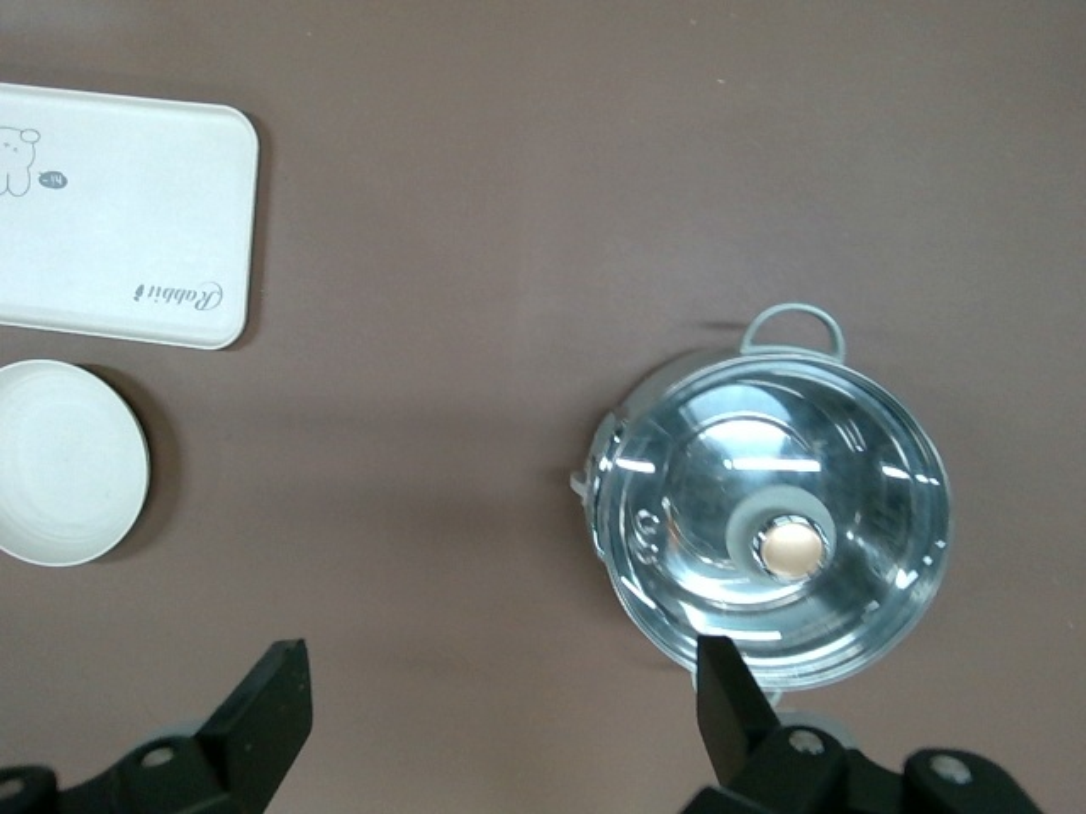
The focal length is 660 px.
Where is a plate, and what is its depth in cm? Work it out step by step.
Position in the image: (60, 463)
Edges: (75, 367), (75, 563)
Apparent size = 563 − 367 = 196 px
Actual size ≈ 19.1 cm
Distance = focal length × actual size ÷ apparent size = 660 × 19.1 ÷ 196 = 64.3 cm
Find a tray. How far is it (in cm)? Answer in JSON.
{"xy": [119, 223], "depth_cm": 61.3}
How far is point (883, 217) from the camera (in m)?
0.558
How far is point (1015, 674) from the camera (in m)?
0.585
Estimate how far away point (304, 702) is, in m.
0.147
